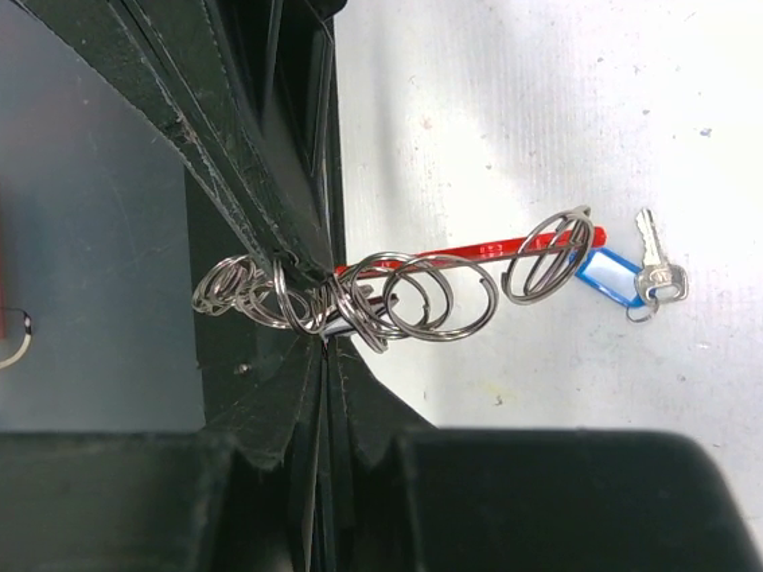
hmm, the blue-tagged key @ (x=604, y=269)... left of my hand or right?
right
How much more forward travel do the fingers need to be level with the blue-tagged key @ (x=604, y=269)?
11.7 centimeters
